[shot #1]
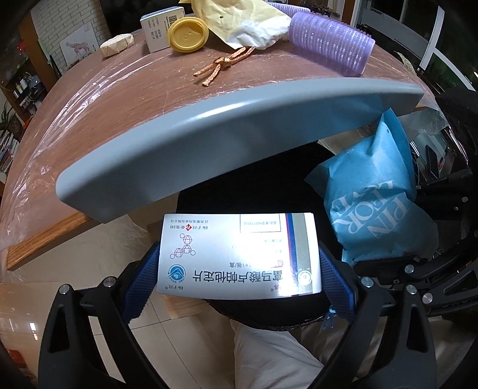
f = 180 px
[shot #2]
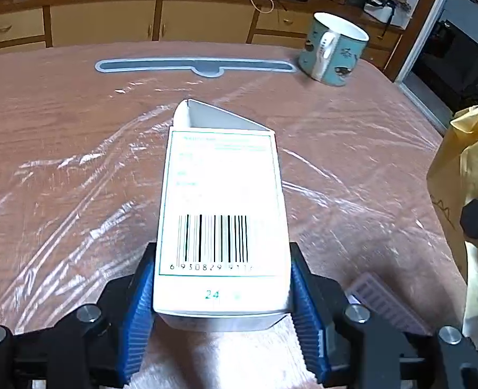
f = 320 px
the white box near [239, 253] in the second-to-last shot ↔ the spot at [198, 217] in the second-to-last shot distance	3.2 cm.
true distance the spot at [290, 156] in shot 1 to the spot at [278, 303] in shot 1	17.6 cm.
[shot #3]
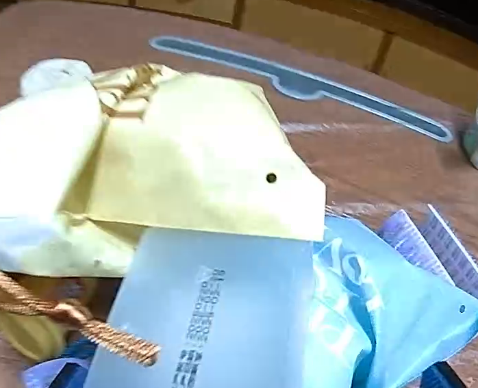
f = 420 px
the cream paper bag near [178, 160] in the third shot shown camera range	12.5 cm.
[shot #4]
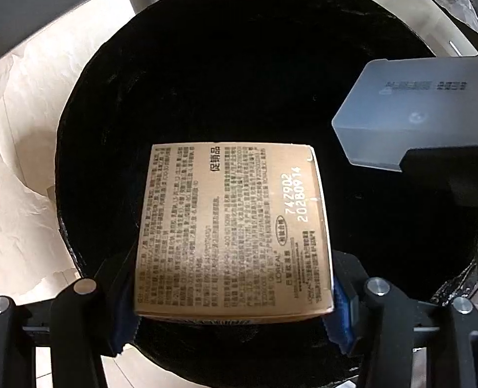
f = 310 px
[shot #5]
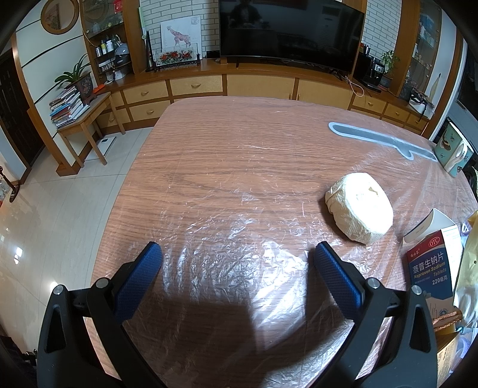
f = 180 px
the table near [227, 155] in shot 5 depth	16.0 cm.
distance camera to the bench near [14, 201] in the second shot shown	20.4 cm.
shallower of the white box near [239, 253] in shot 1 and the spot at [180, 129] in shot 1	The spot at [180, 129] in shot 1.
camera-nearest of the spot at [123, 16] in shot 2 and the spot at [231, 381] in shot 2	The spot at [231, 381] in shot 2.
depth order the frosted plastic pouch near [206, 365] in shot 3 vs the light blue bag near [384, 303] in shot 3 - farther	The light blue bag.
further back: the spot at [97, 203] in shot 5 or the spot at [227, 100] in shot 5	The spot at [97, 203] in shot 5.
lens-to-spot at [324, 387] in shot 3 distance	11.7 cm.
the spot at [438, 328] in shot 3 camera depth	13.5 cm.
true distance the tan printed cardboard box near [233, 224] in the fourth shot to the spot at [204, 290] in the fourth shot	2.0 cm.
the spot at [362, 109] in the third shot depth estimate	32.7 cm.
